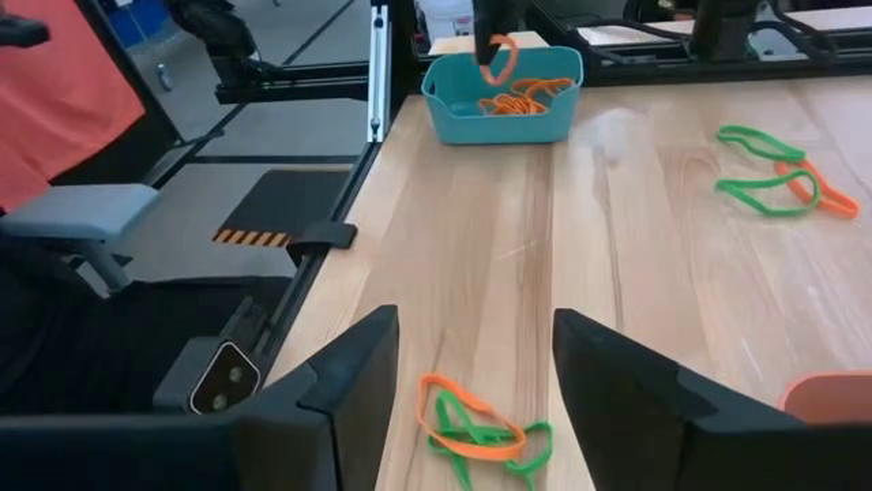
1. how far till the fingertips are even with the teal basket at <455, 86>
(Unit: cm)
43.3
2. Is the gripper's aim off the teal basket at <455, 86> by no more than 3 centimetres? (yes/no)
No.
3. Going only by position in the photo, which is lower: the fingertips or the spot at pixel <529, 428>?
The spot at pixel <529, 428>.
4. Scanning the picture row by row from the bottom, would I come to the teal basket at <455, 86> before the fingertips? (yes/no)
No.
